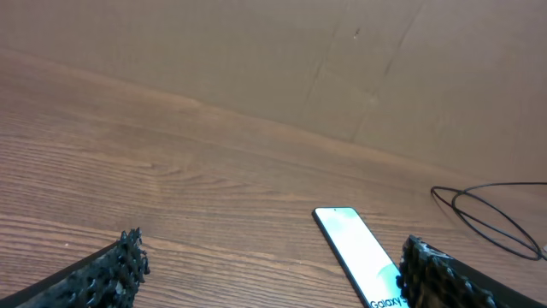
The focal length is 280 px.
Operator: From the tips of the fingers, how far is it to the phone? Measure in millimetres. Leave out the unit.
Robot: 288
